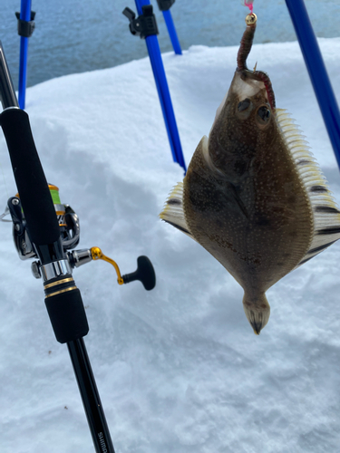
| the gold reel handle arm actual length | 5.0cm |
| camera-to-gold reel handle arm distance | 46.4cm |
